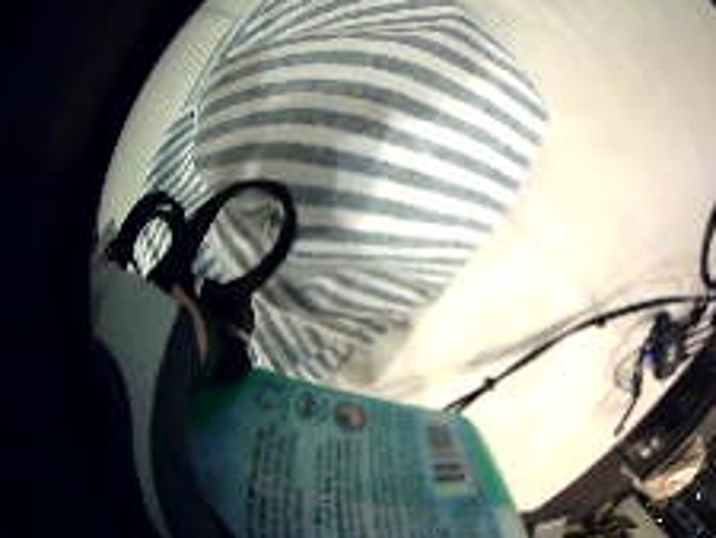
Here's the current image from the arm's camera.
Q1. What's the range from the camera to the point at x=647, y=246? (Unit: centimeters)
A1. 11.1

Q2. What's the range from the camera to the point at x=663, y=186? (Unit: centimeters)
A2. 8.9

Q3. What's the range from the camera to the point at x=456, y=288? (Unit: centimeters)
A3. 16.4

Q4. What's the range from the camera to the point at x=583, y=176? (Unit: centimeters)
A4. 11.8

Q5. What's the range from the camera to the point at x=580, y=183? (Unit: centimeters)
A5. 12.0

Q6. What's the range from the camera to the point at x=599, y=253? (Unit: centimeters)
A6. 13.0

